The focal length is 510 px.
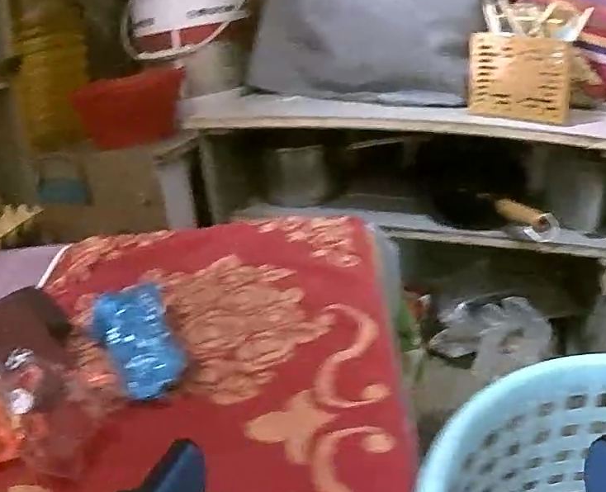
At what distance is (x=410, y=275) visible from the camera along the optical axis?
3.492 ft

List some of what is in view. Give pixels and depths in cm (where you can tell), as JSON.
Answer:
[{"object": "blue wrapper", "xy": [139, 339], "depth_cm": 33.1}, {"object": "low grey cabinet", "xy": [416, 166]}, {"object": "light blue basket", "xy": [556, 415], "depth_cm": 28.2}]

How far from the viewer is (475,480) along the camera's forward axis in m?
0.261

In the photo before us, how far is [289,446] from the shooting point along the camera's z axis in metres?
0.269

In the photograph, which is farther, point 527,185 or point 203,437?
point 527,185

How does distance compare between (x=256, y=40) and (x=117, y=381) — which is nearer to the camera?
(x=117, y=381)

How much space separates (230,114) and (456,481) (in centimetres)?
76.6

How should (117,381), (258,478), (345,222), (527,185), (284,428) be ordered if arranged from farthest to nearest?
(527,185) > (345,222) > (117,381) > (284,428) > (258,478)

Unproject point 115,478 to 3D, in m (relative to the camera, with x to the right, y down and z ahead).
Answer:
(-0.114, 0.129, 0.259)

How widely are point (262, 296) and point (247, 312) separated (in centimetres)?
2.3

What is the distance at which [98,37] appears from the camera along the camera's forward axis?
43.83 inches

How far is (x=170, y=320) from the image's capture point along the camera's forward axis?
40.5 cm

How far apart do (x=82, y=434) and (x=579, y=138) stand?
69.1 centimetres

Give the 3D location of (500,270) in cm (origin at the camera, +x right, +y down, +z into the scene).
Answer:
(41.8, 4.8, 102.3)

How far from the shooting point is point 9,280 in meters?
0.506

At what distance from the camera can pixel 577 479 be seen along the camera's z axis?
0.301m

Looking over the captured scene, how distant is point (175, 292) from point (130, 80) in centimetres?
59.0

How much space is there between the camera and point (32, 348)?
0.332m
